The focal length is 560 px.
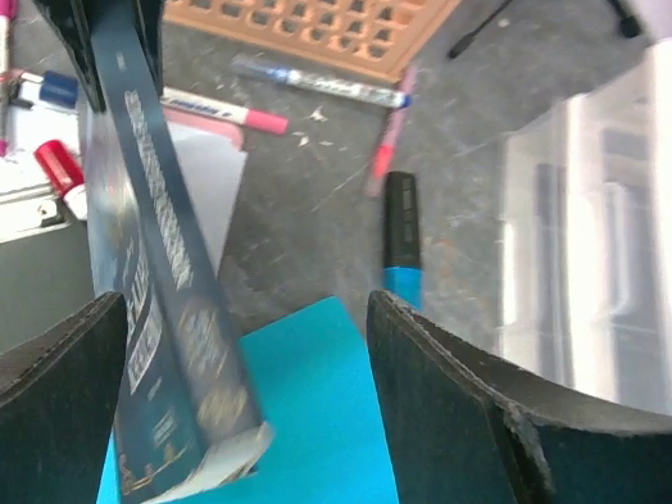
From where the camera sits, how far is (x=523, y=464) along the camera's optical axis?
6.9 cm

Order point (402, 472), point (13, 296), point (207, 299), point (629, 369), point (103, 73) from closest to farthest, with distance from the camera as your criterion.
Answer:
point (402, 472) → point (207, 299) → point (103, 73) → point (13, 296) → point (629, 369)

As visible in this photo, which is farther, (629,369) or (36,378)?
(629,369)

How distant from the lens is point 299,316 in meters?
0.36

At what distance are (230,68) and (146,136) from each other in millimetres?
262

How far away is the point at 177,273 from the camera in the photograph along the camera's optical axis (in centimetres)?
14.2

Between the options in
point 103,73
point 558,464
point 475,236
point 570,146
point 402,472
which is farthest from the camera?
point 475,236

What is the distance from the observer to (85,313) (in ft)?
0.39

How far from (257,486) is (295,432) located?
37 millimetres

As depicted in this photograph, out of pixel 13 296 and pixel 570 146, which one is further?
pixel 570 146

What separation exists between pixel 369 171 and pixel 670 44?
0.19 m

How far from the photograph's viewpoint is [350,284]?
0.39 meters

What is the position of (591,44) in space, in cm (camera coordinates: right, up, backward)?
(22.7, 18.7, -53.1)

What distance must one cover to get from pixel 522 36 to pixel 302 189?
25.7 centimetres

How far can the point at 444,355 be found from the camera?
10.1 centimetres

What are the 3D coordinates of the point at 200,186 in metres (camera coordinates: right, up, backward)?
(-0.091, 0.044, -0.365)

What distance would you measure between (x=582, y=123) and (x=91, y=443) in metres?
0.38

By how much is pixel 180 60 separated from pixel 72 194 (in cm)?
13.3

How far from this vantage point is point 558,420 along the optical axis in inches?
2.76

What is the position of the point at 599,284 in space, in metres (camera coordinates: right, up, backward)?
(0.156, -0.019, -0.359)

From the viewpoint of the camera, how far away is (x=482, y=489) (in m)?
0.08

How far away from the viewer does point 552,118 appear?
1.380 ft
